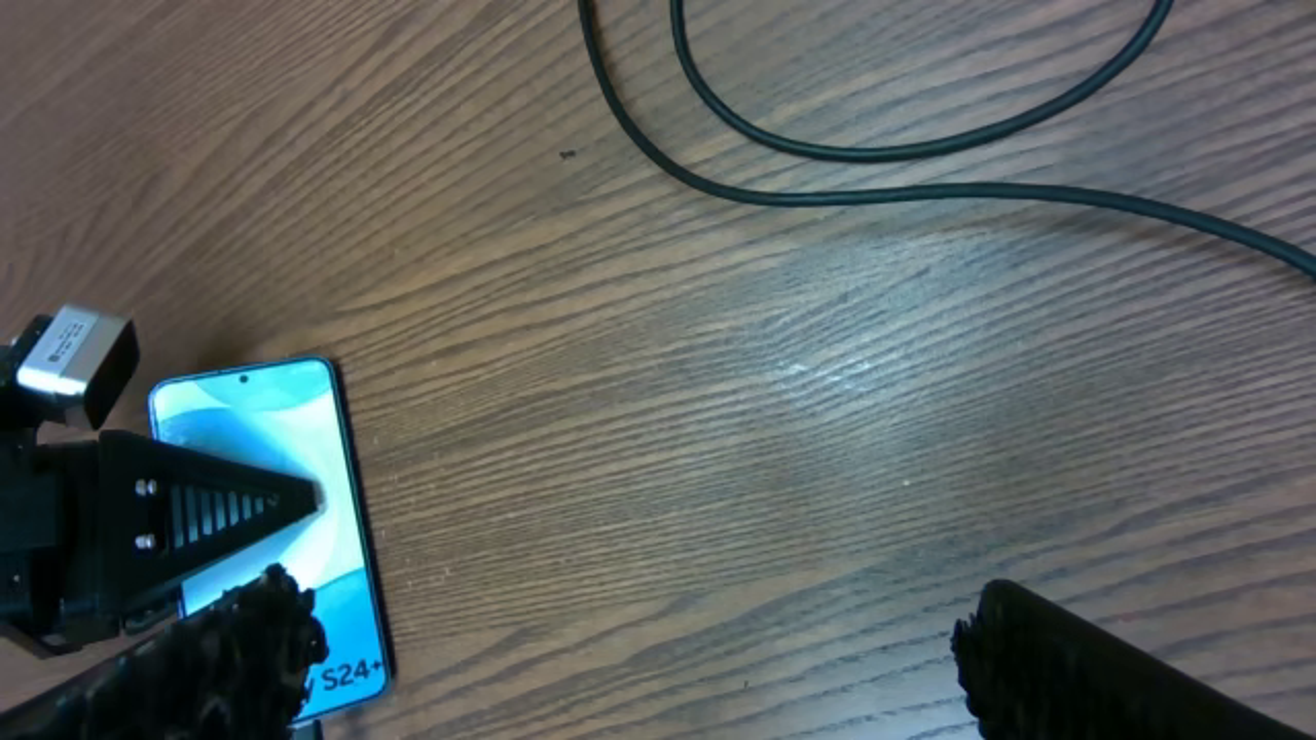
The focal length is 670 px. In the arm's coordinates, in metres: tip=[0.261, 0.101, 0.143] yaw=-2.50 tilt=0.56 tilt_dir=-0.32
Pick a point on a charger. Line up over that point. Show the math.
Charger: pixel (988, 190)
Where the gripper would land: (799, 472)
Offset right in the picture ≈ 0.061 m
Offset up in the picture ≈ 0.095 m
Picture right, in the arm's axes = (cos(yaw), sin(yaw)) = (cos(-2.50), sin(-2.50)) = (-0.801, -0.598)
Picture up, in the arm's axes = (-sin(yaw), cos(yaw)) = (0.598, -0.801)
Move = offset right × picture right + offset up × picture up = 0.061 × (-0.801, -0.598) + 0.095 × (0.598, -0.801) = (0.008, -0.113) m
New position = tip + move = (0.261, 0.101) + (0.008, -0.113) = (0.269, -0.012) m
Distance to move = √(0.008² + (-0.113)²) = 0.113 m
Lined up before moving (within 0.02 m)? 0.113 ≥ 0.02, so no
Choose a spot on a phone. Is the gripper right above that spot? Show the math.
Phone: pixel (346, 543)
Where the gripper would land: (799, 472)
Offset right in the picture ≈ -0.201 m
Offset up in the picture ≈ -0.041 m
Picture right, in the arm's axes = (cos(yaw), sin(yaw)) = (cos(-2.50), sin(-2.50)) = (-0.801, -0.598)
Picture up, in the arm's axes = (-sin(yaw), cos(yaw)) = (0.598, -0.801)
Move = offset right × picture right + offset up × picture up = -0.201 × (-0.801, -0.598) + (-0.041) × (0.598, -0.801) = (0.136, 0.153) m
New position = tip + move = (0.261, 0.101) + (0.136, 0.153) = (0.397, 0.254) m
Distance to move = √(0.136² + 0.153²) = 0.205 m
Lined up (within 0.02 m)? 0.205 ≥ 0.02, so no
